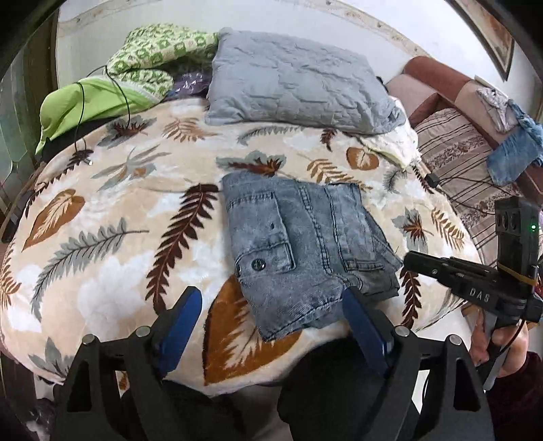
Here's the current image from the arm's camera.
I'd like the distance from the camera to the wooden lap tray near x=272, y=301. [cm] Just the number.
not found

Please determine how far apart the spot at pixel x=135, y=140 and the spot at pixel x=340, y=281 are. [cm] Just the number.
53.2

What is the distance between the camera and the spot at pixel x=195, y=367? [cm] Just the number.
18.8

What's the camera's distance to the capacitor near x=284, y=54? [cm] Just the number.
not in view

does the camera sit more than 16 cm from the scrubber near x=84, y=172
no scrubber visible

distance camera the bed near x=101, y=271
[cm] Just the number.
20.4

